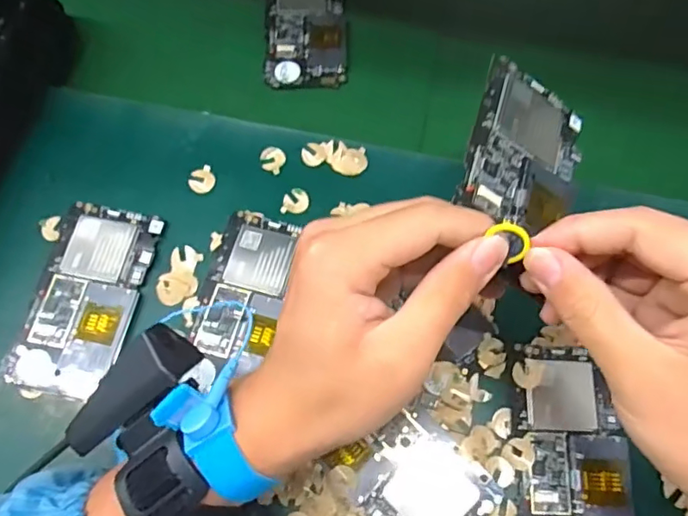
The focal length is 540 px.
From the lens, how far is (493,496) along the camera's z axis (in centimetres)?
29.6

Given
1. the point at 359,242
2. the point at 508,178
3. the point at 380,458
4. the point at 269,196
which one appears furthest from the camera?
the point at 269,196

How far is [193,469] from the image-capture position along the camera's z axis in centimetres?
23.5

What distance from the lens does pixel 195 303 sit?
0.358 meters

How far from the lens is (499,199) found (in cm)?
25.8

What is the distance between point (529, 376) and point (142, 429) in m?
0.218

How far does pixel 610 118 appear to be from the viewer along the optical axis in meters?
0.653

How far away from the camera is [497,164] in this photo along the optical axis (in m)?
0.266

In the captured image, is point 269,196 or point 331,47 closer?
point 269,196

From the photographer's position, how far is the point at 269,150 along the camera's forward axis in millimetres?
402

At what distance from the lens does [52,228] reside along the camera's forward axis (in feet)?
1.264

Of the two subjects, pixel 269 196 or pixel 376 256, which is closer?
pixel 376 256

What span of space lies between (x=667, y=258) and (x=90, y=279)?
0.333 m

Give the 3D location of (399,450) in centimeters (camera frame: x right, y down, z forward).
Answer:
(3.3, 11.4, 31.3)

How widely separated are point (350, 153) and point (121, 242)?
0.553 ft

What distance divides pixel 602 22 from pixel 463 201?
20.88 inches

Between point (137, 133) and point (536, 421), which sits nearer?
point (536, 421)

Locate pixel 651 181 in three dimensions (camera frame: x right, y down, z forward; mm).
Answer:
(365, -91, 624)

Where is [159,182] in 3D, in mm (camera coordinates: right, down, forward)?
(-130, -53, 396)

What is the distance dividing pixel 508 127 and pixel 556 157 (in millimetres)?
34

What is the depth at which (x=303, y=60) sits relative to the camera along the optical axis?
1.475 ft

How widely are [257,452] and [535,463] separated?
0.553 feet

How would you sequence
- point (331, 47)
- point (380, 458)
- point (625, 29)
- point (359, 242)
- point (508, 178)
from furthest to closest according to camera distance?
1. point (625, 29)
2. point (331, 47)
3. point (380, 458)
4. point (508, 178)
5. point (359, 242)
